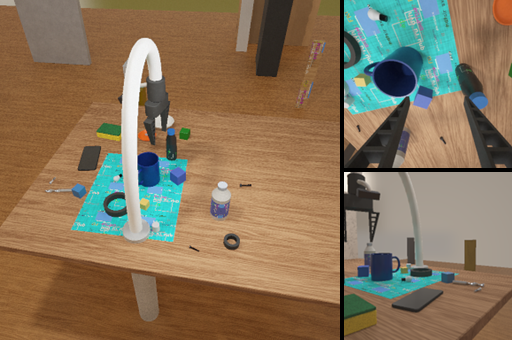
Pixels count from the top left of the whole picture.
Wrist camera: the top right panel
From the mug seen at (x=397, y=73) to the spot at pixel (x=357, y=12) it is 0.163 m.
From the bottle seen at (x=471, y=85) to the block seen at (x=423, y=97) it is 0.147 m.
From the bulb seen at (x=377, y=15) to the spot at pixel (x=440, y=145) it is 0.533 m.
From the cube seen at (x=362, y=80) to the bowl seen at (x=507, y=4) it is 0.401 m.
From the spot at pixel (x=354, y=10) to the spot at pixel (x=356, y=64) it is 0.138 m.
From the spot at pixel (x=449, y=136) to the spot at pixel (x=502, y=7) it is 0.471 m.
